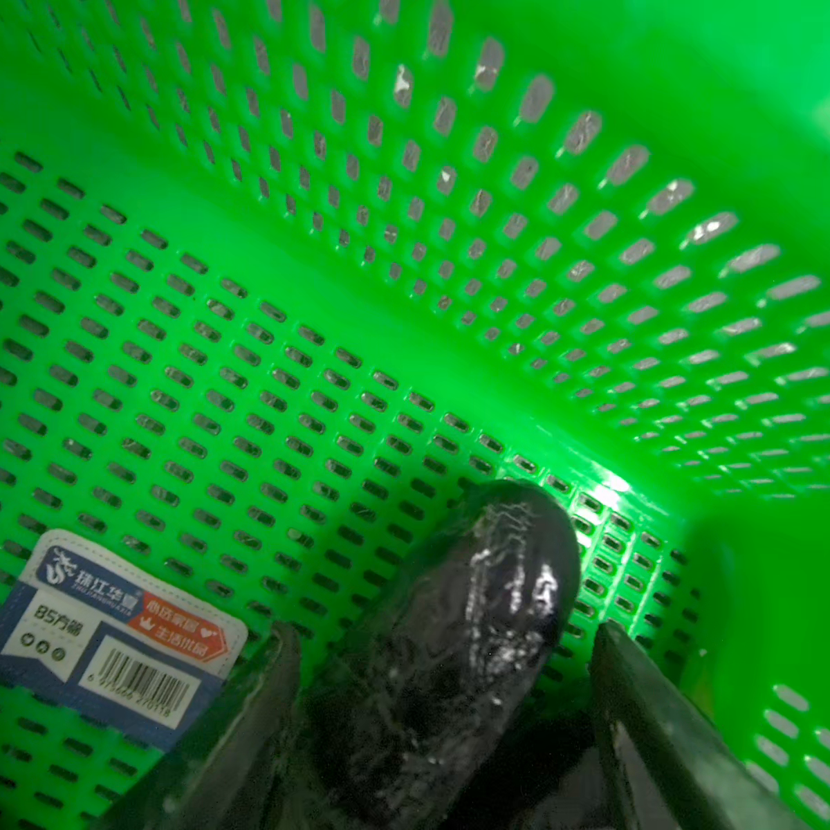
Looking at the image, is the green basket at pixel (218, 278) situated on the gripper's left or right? left
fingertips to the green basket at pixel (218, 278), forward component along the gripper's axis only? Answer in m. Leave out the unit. 0.063
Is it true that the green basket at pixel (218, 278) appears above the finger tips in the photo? yes
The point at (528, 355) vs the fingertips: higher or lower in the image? higher
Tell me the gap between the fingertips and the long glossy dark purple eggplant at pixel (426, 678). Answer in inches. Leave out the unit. 0.2
